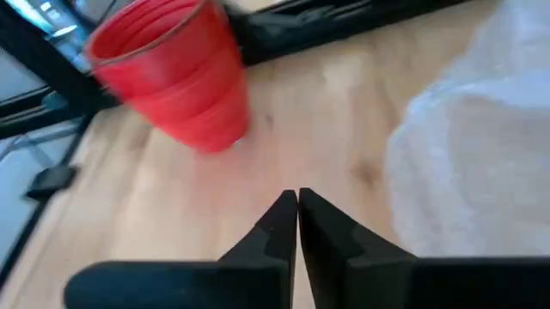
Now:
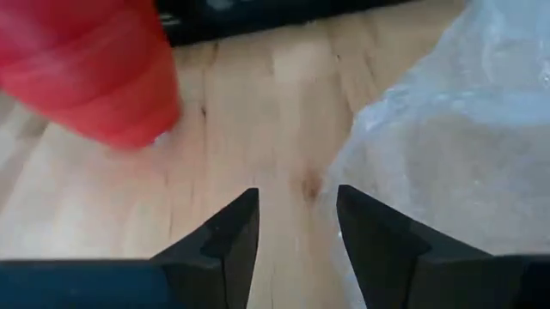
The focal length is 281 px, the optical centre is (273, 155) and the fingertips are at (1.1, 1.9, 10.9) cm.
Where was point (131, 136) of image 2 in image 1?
[217, 142]
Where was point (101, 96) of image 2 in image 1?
[199, 113]
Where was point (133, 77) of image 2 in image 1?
[222, 97]
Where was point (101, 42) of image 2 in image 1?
[205, 74]
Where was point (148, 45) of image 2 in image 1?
[231, 73]
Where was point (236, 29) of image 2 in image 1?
[291, 49]
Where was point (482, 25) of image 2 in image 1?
[510, 23]
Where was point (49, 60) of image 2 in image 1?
[173, 90]
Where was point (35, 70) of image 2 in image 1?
[163, 98]
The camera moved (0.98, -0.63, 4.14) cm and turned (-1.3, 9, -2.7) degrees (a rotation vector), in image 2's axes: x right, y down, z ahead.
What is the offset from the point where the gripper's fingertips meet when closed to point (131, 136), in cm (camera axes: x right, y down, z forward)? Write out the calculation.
Match in image 1: (217, 142)
Lens distortion: small
Corrected for the turn = (217, 142) rotated by (1.3, -9, 2.7) degrees = (170, 131)
Disparity in x = 170 - 131 = 39 px
Pixels from centre = 170 - 273 = -103 px
Depth = (focal length · move right - pixels from centre · move ahead) / disparity = (281 · 0.98 - (-103) · 4.14) / 39 = (275.38 - (-426.42)) / 39 = 701.8 / 39 = 18.0 cm
Right of the camera = (x - centre x) · depth / focal length = (131 - 273) · 18.0 / 281 = -9.1 cm
Down from the camera = (y - centre y) · depth / focal length = (136 - 155) · 18.0 / 281 = -1.2 cm
Offset = (right, down, depth) - fingertips = (-9.1, -1.2, 18.0) - (1.1, 1.9, 10.9) = (-10.2, -3.1, 7.1) cm
Between the fingers? no
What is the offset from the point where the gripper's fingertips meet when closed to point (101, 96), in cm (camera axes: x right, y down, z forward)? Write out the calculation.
Match in image 1: (199, 113)
Lens distortion: small
Corrected for the turn = (199, 113) rotated by (1.3, -9, 2.7) degrees = (151, 99)
Disparity in x = 151 - 101 = 50 px
Pixels from centre = 151 - 273 = -122 px
Depth = (focal length · move right - pixels from centre · move ahead) / disparity = (281 · 0.98 - (-122) · 4.14) / 50 = (275.38 - (-505.08)) / 50 = 780.46 / 50 = 15.6 cm
Right of the camera ≈ -9.7 cm
Down from the camera ≈ -3.3 cm
Offset = (right, down, depth) - fingertips = (-9.7, -3.3, 15.6) - (1.1, 1.9, 10.9) = (-10.8, -5.2, 4.7) cm
Between the fingers? no
